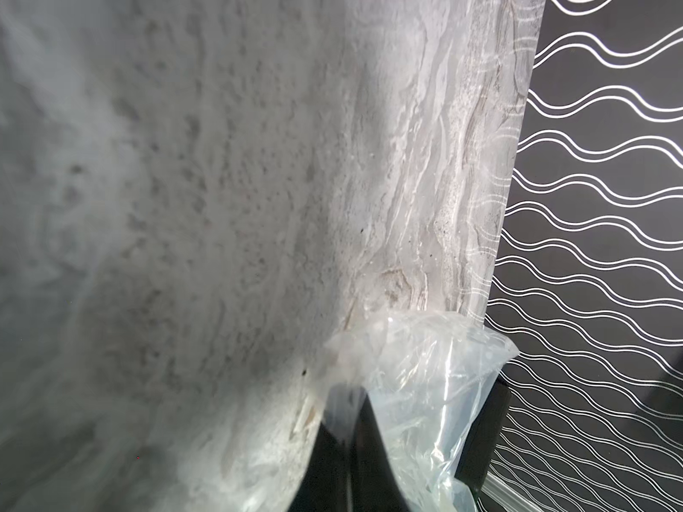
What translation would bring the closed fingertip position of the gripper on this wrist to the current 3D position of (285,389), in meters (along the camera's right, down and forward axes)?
(-0.023, -0.002, 0.006)

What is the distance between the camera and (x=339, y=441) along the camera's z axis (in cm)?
7.1

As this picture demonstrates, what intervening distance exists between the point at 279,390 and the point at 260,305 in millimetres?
35

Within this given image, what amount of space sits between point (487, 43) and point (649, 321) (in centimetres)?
38.2

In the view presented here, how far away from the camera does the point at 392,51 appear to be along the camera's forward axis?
93mm

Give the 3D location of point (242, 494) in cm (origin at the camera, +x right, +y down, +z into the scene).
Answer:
(-3.3, 7.6, 10.3)

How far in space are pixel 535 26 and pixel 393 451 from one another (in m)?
0.30

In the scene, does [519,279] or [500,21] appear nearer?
[500,21]

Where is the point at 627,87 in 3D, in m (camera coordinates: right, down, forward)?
(0.261, -0.144, 0.245)

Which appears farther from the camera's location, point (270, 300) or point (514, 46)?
point (514, 46)

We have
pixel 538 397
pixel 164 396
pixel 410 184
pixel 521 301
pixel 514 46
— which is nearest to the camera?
pixel 164 396

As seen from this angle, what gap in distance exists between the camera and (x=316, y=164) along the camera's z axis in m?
0.08

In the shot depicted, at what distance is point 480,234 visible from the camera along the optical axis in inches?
10.41

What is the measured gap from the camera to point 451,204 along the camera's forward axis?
0.18 metres

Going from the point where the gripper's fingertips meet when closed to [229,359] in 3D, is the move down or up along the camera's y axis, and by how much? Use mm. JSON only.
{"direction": "up", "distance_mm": 20}

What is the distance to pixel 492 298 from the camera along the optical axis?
451mm

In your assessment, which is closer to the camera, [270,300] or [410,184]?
[270,300]

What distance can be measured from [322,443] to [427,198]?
0.12 metres

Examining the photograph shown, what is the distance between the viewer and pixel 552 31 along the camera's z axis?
25.6cm

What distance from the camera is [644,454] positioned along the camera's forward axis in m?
0.43

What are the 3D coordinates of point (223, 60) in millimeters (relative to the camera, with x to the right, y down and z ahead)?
(-23, -36, 56)

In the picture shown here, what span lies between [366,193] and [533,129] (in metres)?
0.30

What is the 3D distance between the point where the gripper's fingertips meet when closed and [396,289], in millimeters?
67

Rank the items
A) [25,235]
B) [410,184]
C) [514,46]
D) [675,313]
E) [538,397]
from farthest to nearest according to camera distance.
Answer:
[538,397] > [675,313] > [514,46] > [410,184] > [25,235]

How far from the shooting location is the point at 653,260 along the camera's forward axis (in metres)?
0.29

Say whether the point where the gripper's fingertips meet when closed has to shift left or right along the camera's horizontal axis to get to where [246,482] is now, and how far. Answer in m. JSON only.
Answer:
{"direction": "left", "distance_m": 0.036}
